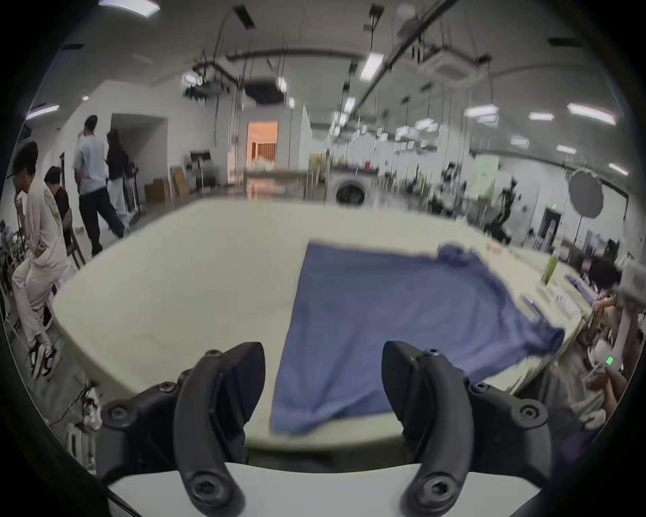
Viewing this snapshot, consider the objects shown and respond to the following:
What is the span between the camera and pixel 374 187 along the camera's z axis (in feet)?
7.022

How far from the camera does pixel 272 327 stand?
0.291 m

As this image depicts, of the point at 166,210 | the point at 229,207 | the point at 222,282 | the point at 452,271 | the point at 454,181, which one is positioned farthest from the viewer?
the point at 454,181

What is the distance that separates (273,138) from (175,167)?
3561mm

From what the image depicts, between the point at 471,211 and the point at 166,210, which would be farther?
the point at 471,211

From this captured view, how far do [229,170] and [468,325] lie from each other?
722.6 cm

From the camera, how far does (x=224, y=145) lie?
515.0cm

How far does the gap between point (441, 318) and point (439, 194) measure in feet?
17.712

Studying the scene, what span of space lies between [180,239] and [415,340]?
0.731 m

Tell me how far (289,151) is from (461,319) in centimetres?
719.4

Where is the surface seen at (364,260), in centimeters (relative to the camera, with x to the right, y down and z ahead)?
(11.3, 0.4, 51.9)

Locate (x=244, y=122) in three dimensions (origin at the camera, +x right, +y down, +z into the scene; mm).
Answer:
(-2871, -4989, 5395)

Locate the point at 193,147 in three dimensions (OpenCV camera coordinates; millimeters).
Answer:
(-4021, -3447, 4337)

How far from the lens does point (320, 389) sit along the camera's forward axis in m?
0.206

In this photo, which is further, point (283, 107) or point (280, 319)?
point (283, 107)

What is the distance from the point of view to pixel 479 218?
173.22 inches

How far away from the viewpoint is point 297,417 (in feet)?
0.556

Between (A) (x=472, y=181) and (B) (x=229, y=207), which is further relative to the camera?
(A) (x=472, y=181)

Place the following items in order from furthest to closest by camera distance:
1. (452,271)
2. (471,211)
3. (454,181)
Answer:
1. (471,211)
2. (454,181)
3. (452,271)

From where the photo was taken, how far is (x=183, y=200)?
378.5 cm

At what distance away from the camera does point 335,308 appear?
34.6 cm

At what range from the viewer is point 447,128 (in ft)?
16.339

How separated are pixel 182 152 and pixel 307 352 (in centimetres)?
636.8
